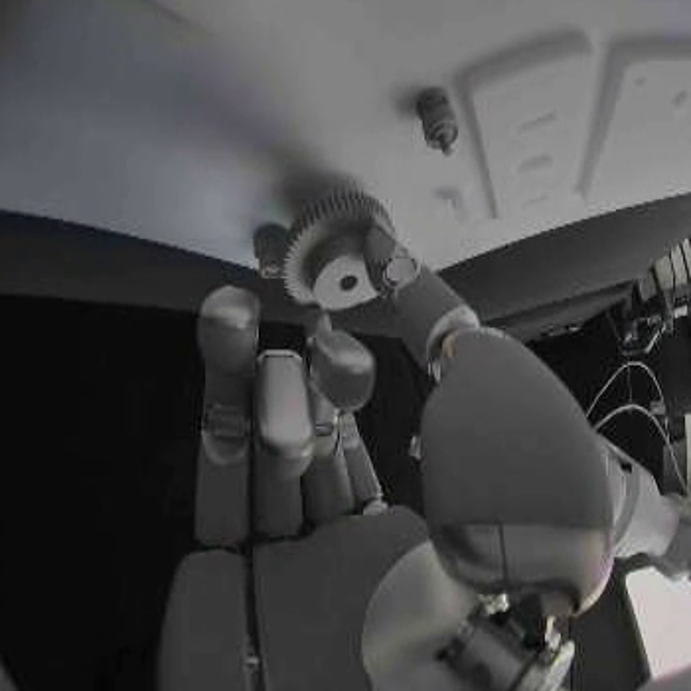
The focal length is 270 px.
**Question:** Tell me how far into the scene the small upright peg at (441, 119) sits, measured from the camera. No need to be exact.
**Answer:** 3 inches

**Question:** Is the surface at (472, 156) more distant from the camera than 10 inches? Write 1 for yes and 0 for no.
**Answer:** 0

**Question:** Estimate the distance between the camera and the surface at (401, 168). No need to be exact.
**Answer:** 5 inches

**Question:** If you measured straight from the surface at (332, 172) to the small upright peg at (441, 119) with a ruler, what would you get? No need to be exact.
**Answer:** 2 inches

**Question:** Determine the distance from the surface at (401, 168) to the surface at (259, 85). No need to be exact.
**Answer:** 3 inches

